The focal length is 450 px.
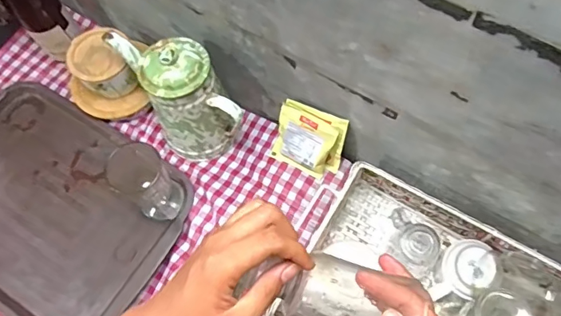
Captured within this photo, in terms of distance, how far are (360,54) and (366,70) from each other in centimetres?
2.5

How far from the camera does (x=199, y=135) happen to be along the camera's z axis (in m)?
0.70

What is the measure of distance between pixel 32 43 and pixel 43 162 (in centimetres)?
23.8

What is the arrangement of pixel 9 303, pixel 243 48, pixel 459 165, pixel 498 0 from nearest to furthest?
pixel 498 0 < pixel 459 165 < pixel 243 48 < pixel 9 303

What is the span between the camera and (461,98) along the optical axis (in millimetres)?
440

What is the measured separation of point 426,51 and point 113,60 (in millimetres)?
507

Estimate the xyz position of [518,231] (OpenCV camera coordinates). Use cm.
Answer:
(32.9, 10.1, 60.6)

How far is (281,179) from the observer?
0.71 m

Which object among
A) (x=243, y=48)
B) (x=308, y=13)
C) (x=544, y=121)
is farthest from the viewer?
(x=243, y=48)

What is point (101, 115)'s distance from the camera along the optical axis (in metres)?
0.78

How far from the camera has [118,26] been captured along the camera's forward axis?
791 mm

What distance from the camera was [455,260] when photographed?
589 millimetres

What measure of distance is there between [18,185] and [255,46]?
1.518 feet

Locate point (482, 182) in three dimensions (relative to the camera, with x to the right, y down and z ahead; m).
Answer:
(0.256, 0.031, 0.555)

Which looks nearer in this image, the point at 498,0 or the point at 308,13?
the point at 498,0

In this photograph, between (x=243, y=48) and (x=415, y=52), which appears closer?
(x=415, y=52)

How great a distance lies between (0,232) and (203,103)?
383 millimetres

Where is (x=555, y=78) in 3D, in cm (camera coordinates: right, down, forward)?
(22.6, -6.6, 35.3)

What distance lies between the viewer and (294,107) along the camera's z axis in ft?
2.13

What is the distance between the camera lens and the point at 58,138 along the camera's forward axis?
2.580ft

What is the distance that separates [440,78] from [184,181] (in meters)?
0.44

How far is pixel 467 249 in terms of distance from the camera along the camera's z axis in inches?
23.27

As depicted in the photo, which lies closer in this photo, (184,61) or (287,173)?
(184,61)
